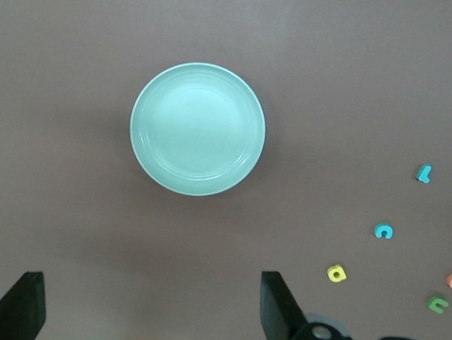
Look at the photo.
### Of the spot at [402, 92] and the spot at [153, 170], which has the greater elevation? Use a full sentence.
The one that's higher is the spot at [153, 170].

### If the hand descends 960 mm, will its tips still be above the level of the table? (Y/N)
N

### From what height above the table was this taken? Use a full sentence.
The lens's height over the table is 551 mm.

